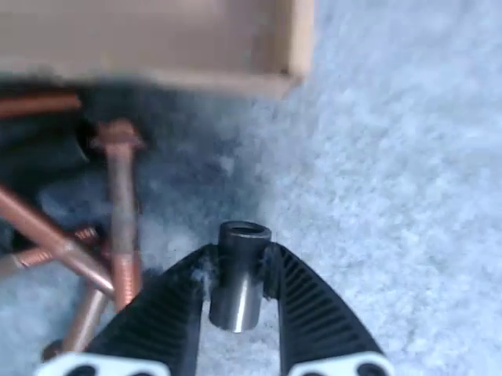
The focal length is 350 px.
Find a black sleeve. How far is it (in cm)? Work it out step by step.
Pixel: (236, 294)
Endpoints: (231, 331), (248, 222)
Apparent size = sqrt((248 - 231)^2 + (331 - 222)^2) = 110 px
Real size ≈ 3.6 cm
Depth = focal length * real size / apparent size = 350 * 3.6 / 110 = 11.5 cm
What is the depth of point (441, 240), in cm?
14.0
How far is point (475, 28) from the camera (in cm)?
12.8
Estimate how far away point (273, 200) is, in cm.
13.5
